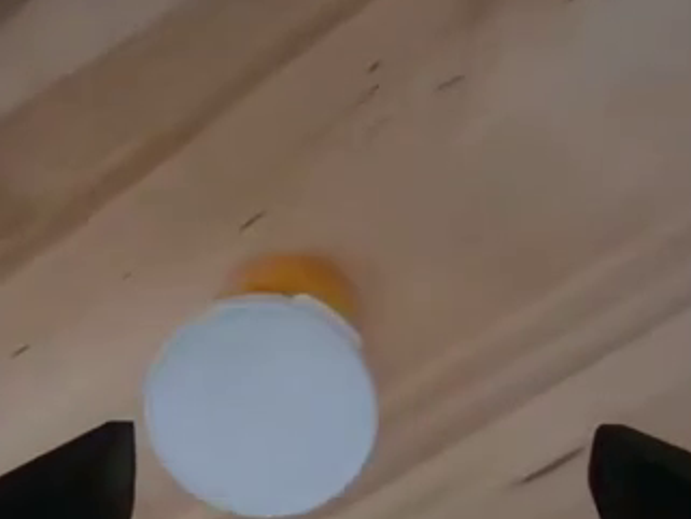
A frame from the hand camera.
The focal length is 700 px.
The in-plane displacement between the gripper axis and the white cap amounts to 0.020 meters left and 0.000 meters up.
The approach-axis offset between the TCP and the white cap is 0.020 meters.
